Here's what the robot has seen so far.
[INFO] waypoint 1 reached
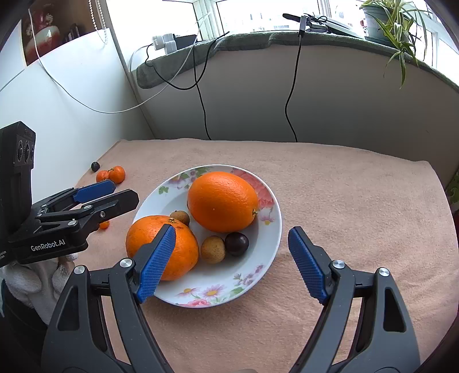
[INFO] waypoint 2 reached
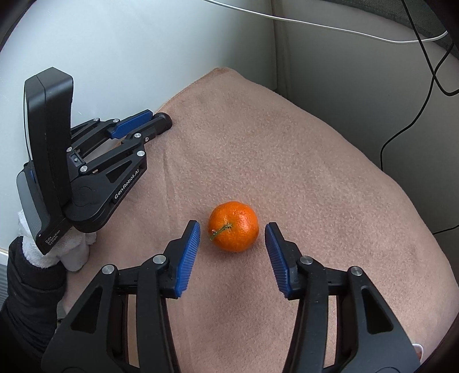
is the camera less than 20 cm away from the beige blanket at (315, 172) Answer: Yes.
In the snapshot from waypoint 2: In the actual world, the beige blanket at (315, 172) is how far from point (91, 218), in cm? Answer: 17.6
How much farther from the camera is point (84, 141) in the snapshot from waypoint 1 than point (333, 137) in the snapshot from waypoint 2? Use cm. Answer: 21.3
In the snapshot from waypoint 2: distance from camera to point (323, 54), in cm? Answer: 19.8
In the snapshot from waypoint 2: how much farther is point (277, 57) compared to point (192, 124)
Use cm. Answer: 9.2
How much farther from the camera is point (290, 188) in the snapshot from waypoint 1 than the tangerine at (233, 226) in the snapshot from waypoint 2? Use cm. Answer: 11.4
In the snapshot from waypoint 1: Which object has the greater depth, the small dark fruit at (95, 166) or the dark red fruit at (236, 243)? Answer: small dark fruit
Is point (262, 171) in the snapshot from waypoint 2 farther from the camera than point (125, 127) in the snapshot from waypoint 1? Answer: No.
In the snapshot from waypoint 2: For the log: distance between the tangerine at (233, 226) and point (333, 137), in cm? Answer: 12.9
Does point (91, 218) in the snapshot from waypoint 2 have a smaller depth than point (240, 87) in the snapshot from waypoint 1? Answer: Yes.
